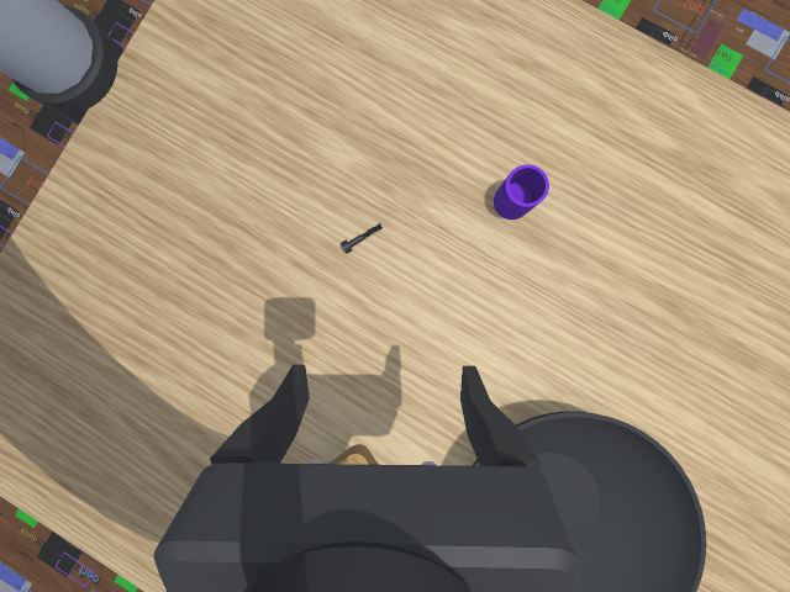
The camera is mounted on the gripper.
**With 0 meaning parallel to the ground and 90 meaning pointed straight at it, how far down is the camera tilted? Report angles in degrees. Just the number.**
87

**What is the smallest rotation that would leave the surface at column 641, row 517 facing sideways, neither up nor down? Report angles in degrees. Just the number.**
48

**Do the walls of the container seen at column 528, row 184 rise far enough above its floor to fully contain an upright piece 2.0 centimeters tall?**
Yep.

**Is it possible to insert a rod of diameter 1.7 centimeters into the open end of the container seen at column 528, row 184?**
Yep.

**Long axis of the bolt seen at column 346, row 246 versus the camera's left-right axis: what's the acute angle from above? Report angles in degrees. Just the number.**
31

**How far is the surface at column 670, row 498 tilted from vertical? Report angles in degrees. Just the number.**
32

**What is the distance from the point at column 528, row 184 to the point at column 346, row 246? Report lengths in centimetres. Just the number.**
16.4

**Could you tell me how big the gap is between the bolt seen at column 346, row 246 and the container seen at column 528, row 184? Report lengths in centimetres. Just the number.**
10.1

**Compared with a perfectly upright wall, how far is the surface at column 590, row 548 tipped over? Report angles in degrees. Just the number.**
57

